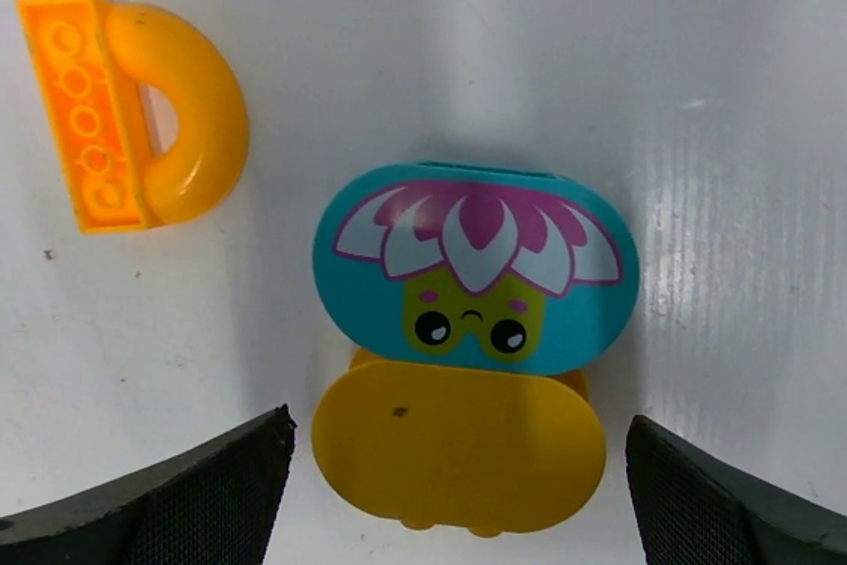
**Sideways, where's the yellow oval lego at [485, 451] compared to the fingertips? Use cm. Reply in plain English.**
0.8 centimetres to the right or so.

